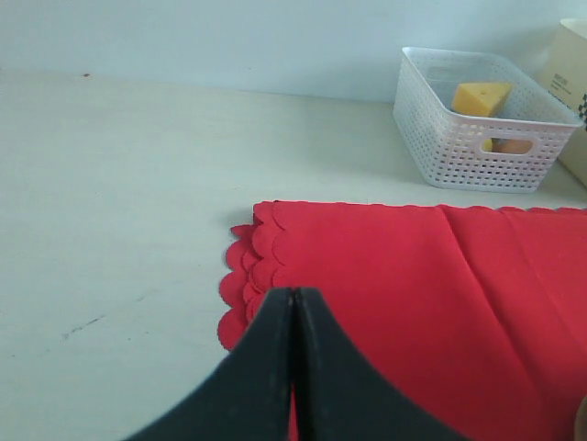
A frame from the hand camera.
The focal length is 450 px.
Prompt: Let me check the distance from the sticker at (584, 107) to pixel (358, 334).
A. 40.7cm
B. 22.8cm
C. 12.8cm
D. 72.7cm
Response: A. 40.7cm

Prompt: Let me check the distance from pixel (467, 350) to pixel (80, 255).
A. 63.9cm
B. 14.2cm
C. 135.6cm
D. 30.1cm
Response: D. 30.1cm

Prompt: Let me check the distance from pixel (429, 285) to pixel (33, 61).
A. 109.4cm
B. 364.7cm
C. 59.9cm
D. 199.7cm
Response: C. 59.9cm

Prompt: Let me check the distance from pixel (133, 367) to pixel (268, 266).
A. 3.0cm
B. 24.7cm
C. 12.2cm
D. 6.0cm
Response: C. 12.2cm

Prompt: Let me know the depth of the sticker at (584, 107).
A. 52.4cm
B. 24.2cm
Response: A. 52.4cm

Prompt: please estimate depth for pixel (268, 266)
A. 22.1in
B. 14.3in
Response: B. 14.3in

